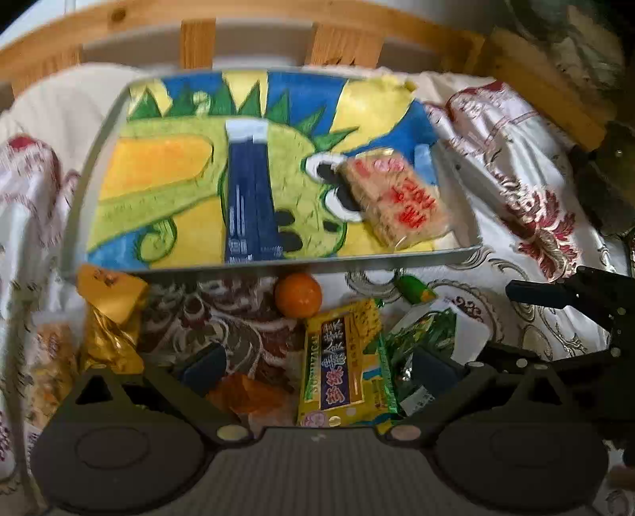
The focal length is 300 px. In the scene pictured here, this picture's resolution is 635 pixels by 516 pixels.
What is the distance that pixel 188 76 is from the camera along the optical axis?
0.281 m

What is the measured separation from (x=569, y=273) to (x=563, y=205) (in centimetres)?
9.8

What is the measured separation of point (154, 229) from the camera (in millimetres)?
222

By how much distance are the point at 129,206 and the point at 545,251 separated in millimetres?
424

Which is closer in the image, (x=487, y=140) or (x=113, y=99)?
(x=113, y=99)

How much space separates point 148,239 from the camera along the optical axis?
21.6 cm

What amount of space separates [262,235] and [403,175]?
147 mm

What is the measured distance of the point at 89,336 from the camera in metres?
0.142

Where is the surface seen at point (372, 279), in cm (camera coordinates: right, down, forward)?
(4.5, 1.7, 24.0)

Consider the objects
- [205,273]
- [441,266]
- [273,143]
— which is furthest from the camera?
[273,143]

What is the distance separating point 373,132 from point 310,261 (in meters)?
0.207

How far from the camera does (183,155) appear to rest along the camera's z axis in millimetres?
261

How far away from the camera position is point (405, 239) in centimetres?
23.6

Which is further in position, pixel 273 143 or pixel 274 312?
pixel 273 143

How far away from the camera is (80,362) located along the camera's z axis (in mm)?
139

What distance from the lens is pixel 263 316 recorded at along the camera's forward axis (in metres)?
0.203

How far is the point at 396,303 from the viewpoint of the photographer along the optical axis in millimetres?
226

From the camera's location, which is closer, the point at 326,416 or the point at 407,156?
the point at 326,416

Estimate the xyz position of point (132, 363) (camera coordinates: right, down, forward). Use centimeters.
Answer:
(-11.1, 6.1, 14.4)

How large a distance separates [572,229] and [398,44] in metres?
0.406

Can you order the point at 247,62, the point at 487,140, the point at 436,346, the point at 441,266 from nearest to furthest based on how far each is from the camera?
the point at 436,346 < the point at 441,266 < the point at 487,140 < the point at 247,62

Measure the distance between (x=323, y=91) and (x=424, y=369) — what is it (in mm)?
333

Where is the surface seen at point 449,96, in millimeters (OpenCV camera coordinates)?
(187, -234, 346)
